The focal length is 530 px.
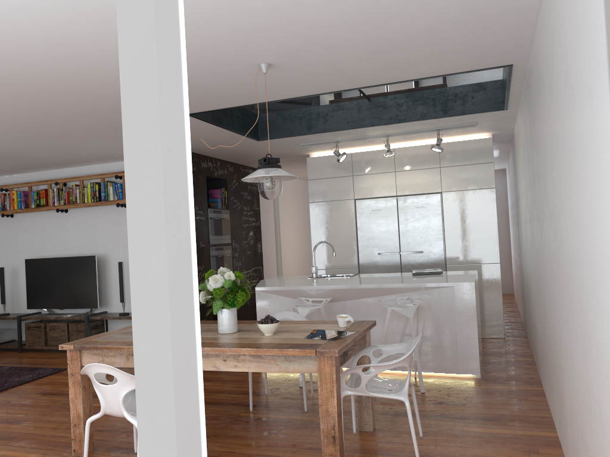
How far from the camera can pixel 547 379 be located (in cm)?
392

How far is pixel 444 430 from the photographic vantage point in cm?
354

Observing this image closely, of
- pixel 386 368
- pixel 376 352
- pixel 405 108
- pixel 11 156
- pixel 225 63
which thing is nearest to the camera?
pixel 386 368

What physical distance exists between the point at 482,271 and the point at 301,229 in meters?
4.46

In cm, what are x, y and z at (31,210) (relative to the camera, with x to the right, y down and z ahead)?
(-383, -25, 740)

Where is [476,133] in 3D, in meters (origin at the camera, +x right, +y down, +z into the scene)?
(2.10, -1.16, 6.47)

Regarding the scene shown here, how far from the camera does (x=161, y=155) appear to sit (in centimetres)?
100

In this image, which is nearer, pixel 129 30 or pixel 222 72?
pixel 129 30

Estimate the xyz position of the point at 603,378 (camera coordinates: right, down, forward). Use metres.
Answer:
(0.98, 0.49, 1.73)

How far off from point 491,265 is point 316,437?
373 cm

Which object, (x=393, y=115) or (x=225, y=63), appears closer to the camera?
(x=225, y=63)

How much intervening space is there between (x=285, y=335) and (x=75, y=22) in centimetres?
211

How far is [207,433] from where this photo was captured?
3735mm

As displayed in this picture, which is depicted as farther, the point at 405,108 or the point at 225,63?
the point at 405,108

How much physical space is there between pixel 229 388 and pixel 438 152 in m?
3.82

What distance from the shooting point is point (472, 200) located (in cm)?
649

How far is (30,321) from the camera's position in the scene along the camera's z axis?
760cm

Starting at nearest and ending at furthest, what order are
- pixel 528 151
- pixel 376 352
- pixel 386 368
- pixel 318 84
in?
pixel 386 368 < pixel 318 84 < pixel 528 151 < pixel 376 352

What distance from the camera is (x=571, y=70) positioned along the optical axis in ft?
6.45

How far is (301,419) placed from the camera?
392 centimetres

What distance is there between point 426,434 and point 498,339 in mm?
3226

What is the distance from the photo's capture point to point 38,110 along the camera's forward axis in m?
4.33

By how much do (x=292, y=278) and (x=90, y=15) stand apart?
3708 millimetres
